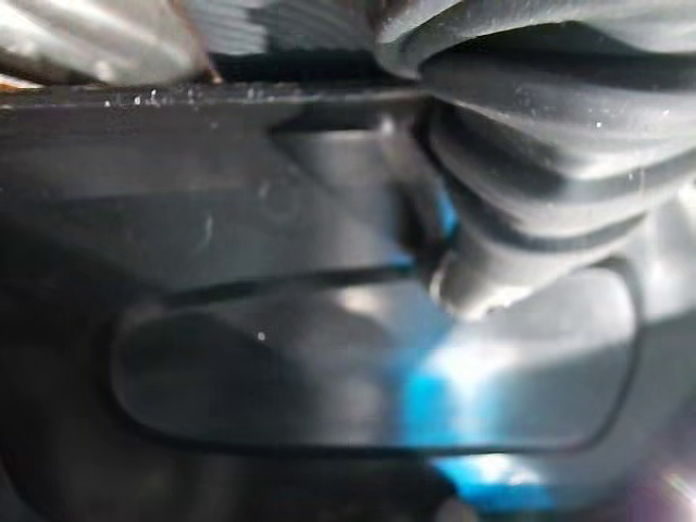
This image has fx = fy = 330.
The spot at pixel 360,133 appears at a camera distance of 102 millimetres.
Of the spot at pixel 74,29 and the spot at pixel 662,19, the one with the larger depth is the spot at pixel 74,29.
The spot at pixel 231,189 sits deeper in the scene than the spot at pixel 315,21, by 31 millimetres.
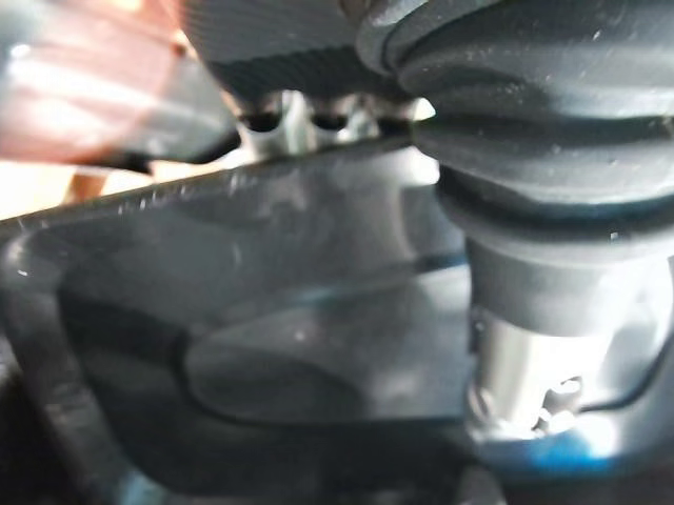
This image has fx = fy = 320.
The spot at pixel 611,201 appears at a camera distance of 59 millimetres.
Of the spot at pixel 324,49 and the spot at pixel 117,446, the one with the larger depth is the spot at pixel 117,446.
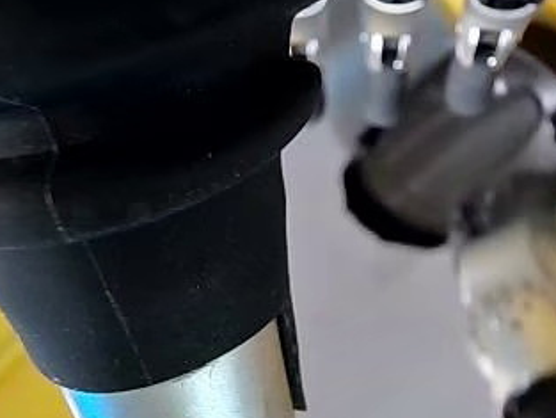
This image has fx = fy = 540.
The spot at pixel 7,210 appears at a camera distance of 63 millimetres.
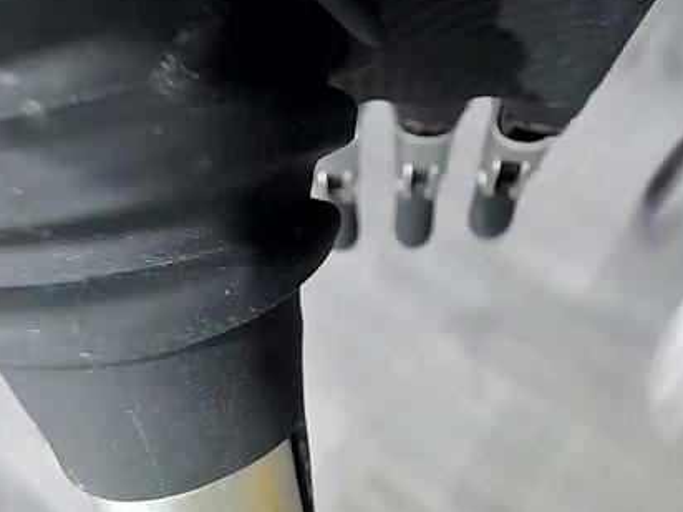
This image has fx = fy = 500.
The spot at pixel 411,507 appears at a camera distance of 752 millimetres.
